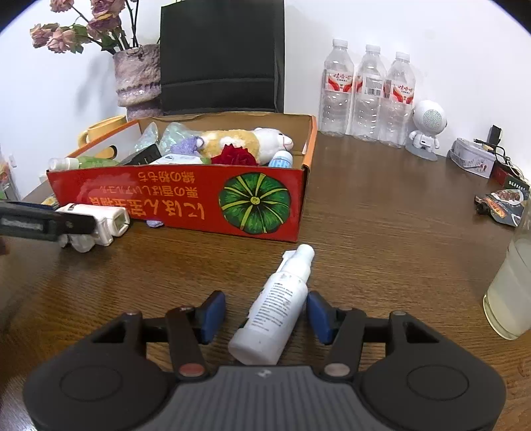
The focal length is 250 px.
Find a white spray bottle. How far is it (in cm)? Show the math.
Position in the image: (279, 305)
Edge pixels: (259, 294), (297, 318)
Apparent span = √((297 - 259)² + (318 - 294)²) = 45 px
Physical span ≈ 2.5 cm
Depth = focal length × physical span / apparent span = 250 × 2.5 / 45 = 13.9 cm
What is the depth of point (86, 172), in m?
0.202
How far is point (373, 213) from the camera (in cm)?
26.1
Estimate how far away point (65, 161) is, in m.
0.219
